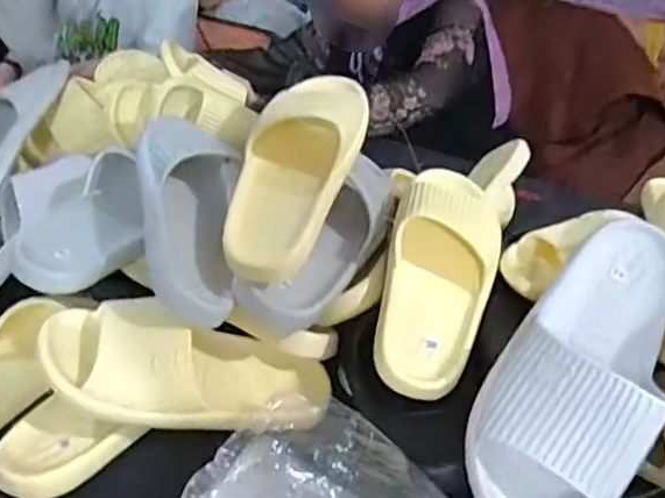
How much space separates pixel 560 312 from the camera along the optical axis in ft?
1.79

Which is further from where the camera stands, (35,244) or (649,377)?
(35,244)

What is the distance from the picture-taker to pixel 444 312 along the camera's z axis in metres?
0.59

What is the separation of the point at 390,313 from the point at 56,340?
0.29 m

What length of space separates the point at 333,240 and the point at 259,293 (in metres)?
0.12

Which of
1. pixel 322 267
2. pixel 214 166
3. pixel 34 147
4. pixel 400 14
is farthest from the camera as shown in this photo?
pixel 400 14

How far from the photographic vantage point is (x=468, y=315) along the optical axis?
59.4cm

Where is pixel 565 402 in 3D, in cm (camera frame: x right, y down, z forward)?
(16.9, 11.1, 48.7)

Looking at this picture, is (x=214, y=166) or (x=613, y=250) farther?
(x=214, y=166)

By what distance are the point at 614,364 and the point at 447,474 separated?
0.506 ft

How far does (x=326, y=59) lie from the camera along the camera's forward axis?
1327 millimetres

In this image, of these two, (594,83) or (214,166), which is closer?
(214,166)

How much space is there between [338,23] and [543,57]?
1.822ft

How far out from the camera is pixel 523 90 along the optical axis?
5.215 feet

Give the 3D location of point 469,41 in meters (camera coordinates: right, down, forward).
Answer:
(0.232, -0.352, 1.131)

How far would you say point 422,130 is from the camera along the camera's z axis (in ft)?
3.67

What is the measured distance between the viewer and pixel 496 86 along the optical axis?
1.31 m

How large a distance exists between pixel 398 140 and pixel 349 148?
1.691 feet

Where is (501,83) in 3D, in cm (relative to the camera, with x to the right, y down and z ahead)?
(33.2, -32.7, 131.7)

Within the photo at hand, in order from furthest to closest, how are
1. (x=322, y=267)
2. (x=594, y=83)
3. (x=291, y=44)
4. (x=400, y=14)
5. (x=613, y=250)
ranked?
(x=594, y=83), (x=291, y=44), (x=400, y=14), (x=322, y=267), (x=613, y=250)

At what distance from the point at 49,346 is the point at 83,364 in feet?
0.11

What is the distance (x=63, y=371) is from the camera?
1.756 feet

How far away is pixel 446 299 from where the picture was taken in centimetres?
59.8
